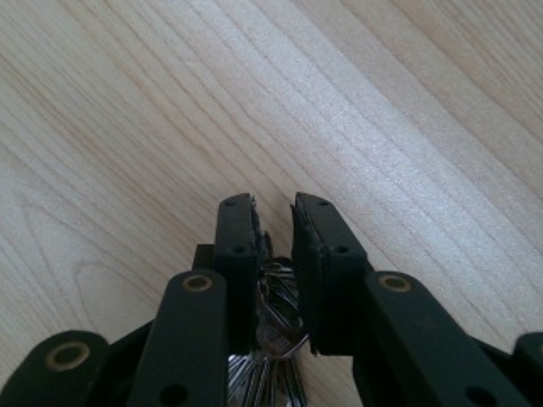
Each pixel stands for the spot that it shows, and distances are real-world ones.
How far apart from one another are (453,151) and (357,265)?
0.225 feet

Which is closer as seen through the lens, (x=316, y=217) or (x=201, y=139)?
(x=316, y=217)

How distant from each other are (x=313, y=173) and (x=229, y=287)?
5.8 centimetres

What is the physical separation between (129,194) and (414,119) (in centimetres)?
9.5

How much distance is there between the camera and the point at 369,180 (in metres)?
0.120

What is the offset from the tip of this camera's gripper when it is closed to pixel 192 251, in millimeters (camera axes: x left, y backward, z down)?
(26, -8, 10)

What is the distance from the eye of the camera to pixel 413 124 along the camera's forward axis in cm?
11.9

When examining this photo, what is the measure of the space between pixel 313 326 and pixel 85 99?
102mm

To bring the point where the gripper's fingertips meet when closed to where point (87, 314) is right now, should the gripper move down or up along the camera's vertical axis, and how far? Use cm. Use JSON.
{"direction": "down", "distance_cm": 3.2}

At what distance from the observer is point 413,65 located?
119 mm

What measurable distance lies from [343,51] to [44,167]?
0.106 m

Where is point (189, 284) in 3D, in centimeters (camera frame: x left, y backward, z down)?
(1.5, -6.8, 1.5)

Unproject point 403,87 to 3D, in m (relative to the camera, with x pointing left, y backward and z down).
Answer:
(-0.041, -0.119, -0.036)

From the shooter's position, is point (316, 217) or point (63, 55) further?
point (63, 55)

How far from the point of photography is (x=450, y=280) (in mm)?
121

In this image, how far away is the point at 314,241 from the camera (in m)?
0.077

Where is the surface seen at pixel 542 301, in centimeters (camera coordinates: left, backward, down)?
(-8.4, -12.1, 3.0)

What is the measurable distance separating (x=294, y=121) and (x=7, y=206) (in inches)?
4.02

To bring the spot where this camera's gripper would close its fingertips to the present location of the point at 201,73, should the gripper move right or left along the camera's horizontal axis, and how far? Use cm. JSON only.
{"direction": "left", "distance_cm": 2.3}

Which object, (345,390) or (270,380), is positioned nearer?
(270,380)

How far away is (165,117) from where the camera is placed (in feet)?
0.391

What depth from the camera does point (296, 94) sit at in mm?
119

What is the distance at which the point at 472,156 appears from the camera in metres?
0.120

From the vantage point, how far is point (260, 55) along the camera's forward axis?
11.8cm

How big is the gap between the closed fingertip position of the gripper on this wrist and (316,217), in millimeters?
31
